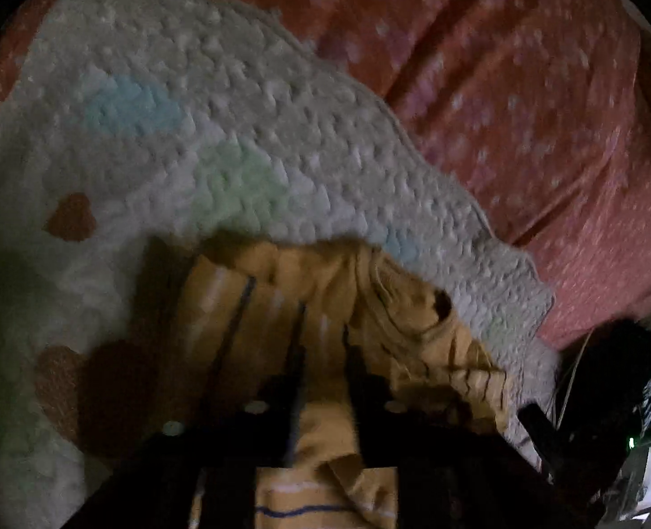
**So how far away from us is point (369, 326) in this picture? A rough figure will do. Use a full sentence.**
In this image, the depth of point (369, 326) is roughly 23 centimeters.

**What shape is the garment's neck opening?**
Rounded, like a loop

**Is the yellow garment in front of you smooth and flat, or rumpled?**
It is rumpled, with visible creases and folds.

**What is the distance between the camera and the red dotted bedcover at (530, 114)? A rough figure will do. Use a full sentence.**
The camera is separated from the red dotted bedcover at (530, 114) by 18 centimeters.

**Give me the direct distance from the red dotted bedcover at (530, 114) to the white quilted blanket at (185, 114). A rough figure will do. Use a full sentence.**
The distance separating the red dotted bedcover at (530, 114) and the white quilted blanket at (185, 114) is roughly 31 centimeters.

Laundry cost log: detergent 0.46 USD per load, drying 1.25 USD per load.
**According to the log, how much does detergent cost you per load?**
0.46 USD

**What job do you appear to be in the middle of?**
I seem to be handling a piece of clothing on a bed, perhaps to fold it.

